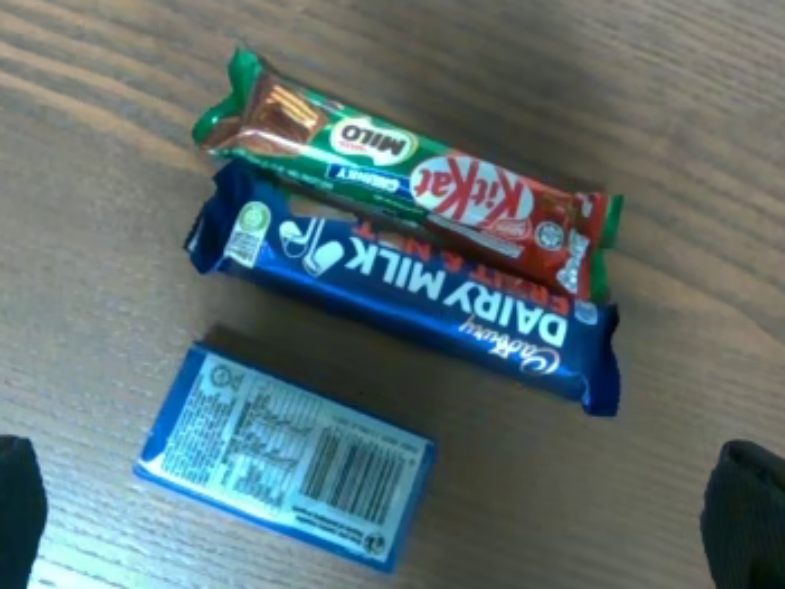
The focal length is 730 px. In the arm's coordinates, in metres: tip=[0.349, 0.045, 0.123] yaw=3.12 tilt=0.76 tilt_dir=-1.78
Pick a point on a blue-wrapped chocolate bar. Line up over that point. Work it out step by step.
Blue-wrapped chocolate bar: pixel (379, 276)
Spot straight below the gripper: (292, 456)
Error right in the image ≈ 0.025 m
Error up in the image ≈ 0.053 m
Image right, in the arm's axes = (cos(yaw), sin(yaw)) = (cos(3.12), sin(3.12)) = (-1.000, 0.022)
Image up, in the arm's axes = (-sin(yaw), cos(yaw)) = (-0.022, -1.000)
Move = error right * image right + error up * image up = 0.025 * (-1.000, 0.022) + 0.053 * (-0.022, -1.000) = (-0.026, -0.052) m
Target = tip + move = (0.349, 0.045) + (-0.026, -0.052) = (0.323, -0.007) m
Distance to move = sqrt((-0.026)^2 + (-0.052)^2) = 0.058 m
Lined up to begin with (within 0.02 m)? 0.058 >= 0.02, so no
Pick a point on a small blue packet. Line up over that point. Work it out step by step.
Small blue packet: pixel (260, 446)
Spot straight below the gripper: (292, 456)
Error right in the image ≈ -0.008 m
Error up in the image ≈ 0.002 m
Image right, in the arm's axes = (cos(yaw), sin(yaw)) = (cos(3.12), sin(3.12)) = (-1.000, 0.022)
Image up, in the arm's axes = (-sin(yaw), cos(yaw)) = (-0.022, -1.000)
Move = error right * image right + error up * image up = -0.008 * (-1.000, 0.022) + 0.002 * (-0.022, -1.000) = (0.008, -0.002) m
Target = tip + move = (0.349, 0.045) + (0.008, -0.002) = (0.357, 0.043) m
Distance to move = sqrt(0.008^2 + (-0.002)^2) = 0.008 m
Lined up to begin with (within 0.02 m)? 0.008 < 0.02, so yes
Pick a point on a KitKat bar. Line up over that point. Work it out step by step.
KitKat bar: pixel (537, 229)
Spot straight below the gripper: (292, 456)
Error right in the image ≈ 0.076 m
Error up in the image ≈ 0.069 m
Image right, in the arm's axes = (cos(yaw), sin(yaw)) = (cos(3.12), sin(3.12)) = (-1.000, 0.022)
Image up, in the arm's axes = (-sin(yaw), cos(yaw)) = (-0.022, -1.000)
Move = error right * image right + error up * image up = 0.076 * (-1.000, 0.022) + 0.069 * (-0.022, -1.000) = (-0.078, -0.067) m
Target = tip + move = (0.349, 0.045) + (-0.078, -0.067) = (0.271, -0.022) m
Distance to move = sqrt((-0.078)^2 + (-0.067)^2) = 0.103 m
Lined up to begin with (within 0.02 m)? 0.103 >= 0.02, so no
